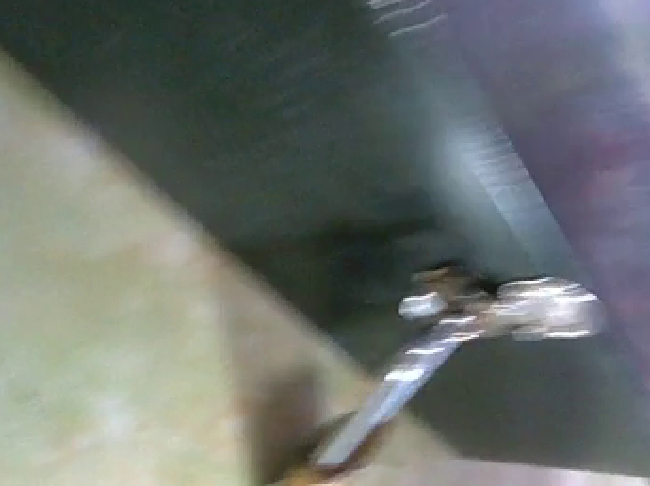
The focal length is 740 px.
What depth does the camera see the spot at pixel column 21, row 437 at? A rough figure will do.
~6 inches
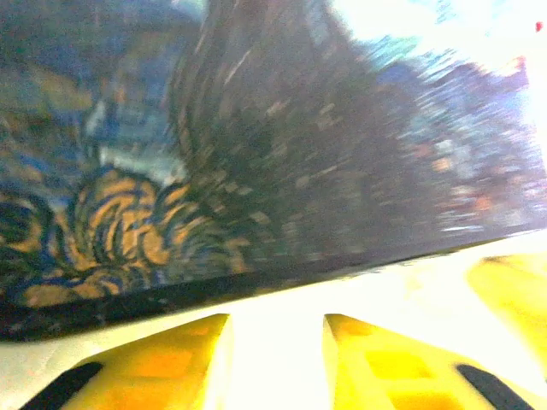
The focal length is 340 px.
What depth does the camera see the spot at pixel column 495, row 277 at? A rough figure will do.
~5 inches
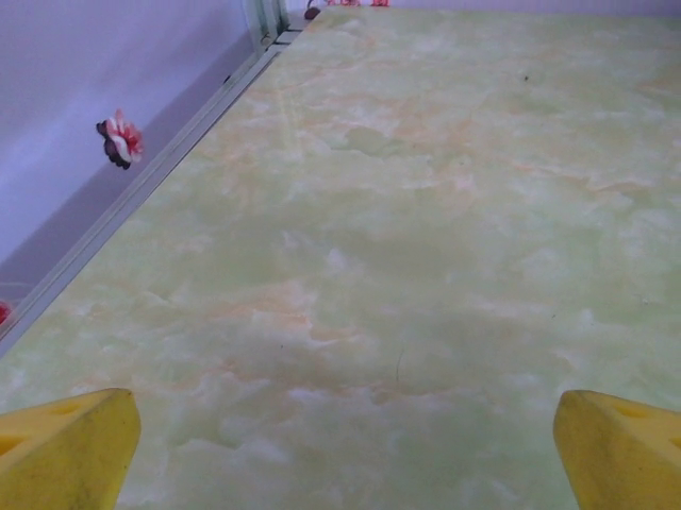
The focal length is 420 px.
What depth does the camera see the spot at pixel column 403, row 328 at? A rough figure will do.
~7 inches
